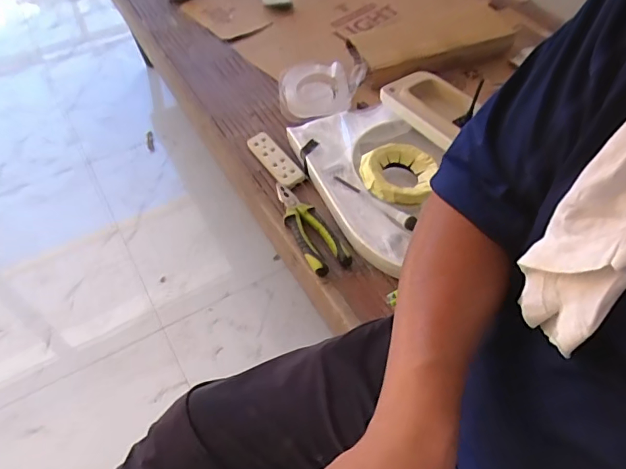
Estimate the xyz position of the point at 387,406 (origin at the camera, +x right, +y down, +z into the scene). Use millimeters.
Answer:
(47, 107, 293)

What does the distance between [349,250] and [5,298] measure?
0.857 m

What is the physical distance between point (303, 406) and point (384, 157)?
1.534 ft

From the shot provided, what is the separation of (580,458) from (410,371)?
10.9cm

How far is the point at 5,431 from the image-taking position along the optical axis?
925 millimetres

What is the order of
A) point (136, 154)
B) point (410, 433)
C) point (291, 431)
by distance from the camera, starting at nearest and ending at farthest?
point (410, 433)
point (291, 431)
point (136, 154)

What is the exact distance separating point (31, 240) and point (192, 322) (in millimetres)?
581

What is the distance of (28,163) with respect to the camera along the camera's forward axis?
140.1cm

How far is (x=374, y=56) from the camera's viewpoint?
978 mm

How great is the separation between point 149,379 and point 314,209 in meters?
0.503

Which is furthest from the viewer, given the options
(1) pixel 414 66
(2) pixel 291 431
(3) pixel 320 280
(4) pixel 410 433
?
(1) pixel 414 66

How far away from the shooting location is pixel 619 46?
245mm

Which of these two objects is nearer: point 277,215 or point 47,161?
point 277,215

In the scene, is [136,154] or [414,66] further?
[136,154]

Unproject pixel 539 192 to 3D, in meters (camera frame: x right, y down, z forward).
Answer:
(0.153, -0.029, 0.318)

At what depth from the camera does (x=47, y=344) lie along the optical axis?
1.043m

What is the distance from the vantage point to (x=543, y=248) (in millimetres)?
287

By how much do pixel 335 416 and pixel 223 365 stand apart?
590 mm

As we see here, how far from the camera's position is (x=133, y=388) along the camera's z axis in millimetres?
940

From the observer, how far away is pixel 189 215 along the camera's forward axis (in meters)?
1.282

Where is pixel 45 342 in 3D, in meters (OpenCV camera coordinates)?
(-0.596, 0.240, 1.044)

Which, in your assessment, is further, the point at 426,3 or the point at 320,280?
the point at 426,3

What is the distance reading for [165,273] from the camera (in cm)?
113.7
